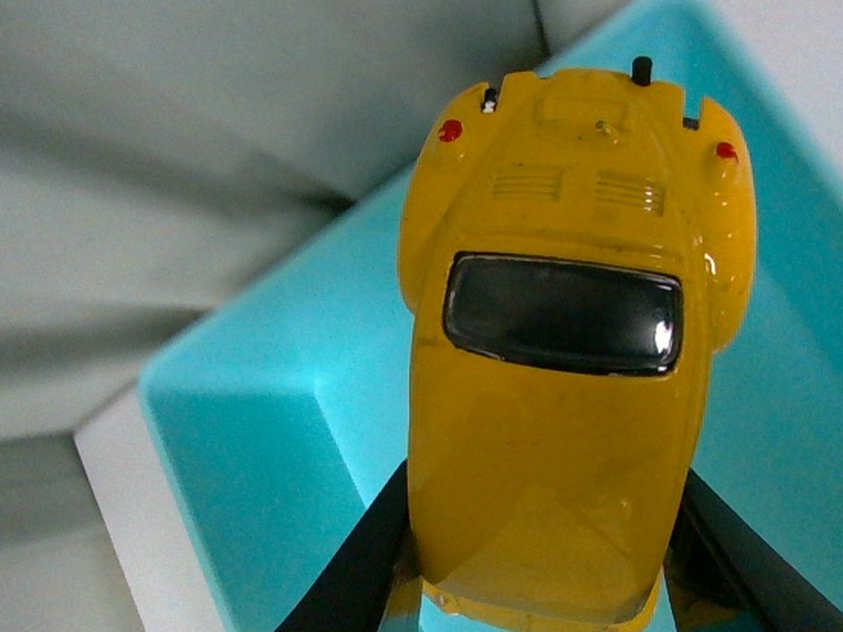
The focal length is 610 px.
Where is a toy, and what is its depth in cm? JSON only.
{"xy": [576, 248], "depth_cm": 6.8}
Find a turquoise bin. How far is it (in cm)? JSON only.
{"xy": [278, 403], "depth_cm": 29.7}
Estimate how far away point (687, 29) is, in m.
0.18
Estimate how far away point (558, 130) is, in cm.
7.4
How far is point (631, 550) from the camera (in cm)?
7.3
